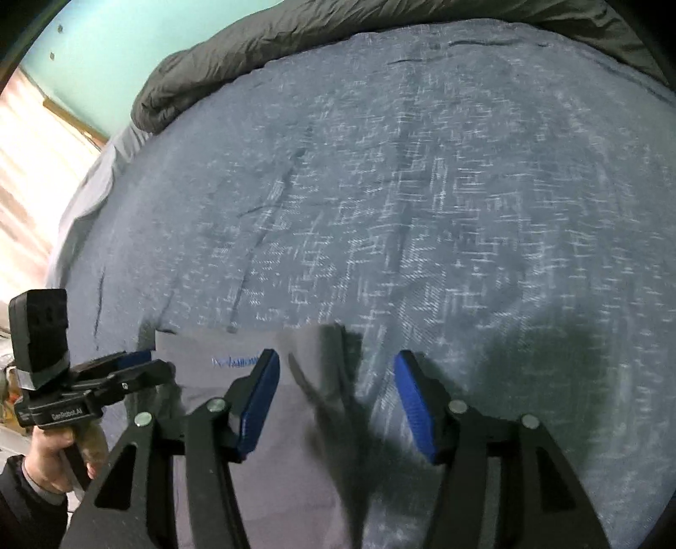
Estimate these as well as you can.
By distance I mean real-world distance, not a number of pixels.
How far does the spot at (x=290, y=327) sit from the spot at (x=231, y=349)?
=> 4.7 cm.
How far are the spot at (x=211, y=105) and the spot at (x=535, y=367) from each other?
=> 74.5 cm.
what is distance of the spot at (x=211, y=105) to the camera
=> 47.2 cm.
